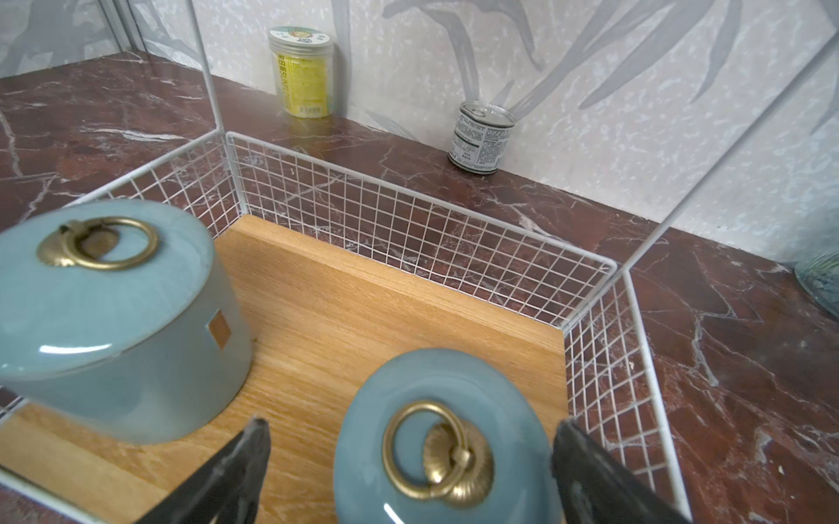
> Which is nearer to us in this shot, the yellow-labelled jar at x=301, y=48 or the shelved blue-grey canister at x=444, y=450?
the shelved blue-grey canister
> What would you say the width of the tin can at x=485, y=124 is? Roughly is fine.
approximately 7 cm
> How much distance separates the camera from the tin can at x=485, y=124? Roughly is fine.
approximately 36 cm
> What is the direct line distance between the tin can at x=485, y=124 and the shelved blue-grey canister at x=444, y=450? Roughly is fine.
approximately 35 cm
